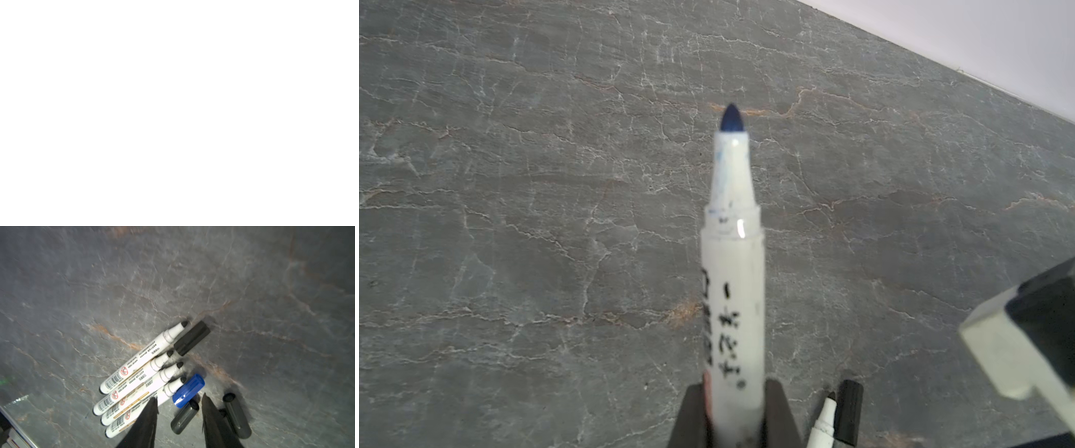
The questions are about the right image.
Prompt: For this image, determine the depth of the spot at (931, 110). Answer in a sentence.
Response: From the lens, the spot at (931, 110) is about 15 in away.

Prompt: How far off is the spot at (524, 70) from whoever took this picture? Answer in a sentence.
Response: The spot at (524, 70) sits 10 in from the camera.

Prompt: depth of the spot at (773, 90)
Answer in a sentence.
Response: The spot at (773, 90) is at a depth of 13 in.

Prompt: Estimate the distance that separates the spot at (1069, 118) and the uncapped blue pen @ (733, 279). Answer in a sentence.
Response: The Euclidean distance from the spot at (1069, 118) to the uncapped blue pen @ (733, 279) measures 27 in.

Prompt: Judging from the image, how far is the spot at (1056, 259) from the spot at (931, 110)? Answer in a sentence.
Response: Taking depth into account, the spot at (1056, 259) and the spot at (931, 110) are 8 in apart.

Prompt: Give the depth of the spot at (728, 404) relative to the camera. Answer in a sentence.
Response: The spot at (728, 404) sits 3 in from the camera.

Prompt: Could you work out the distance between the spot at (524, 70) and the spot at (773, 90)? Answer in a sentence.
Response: In the real scene, the spot at (524, 70) and the spot at (773, 90) are separated by 8 in, point to point.

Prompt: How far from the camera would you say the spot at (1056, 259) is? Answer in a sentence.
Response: The scene depth at the spot at (1056, 259) is 14 in.

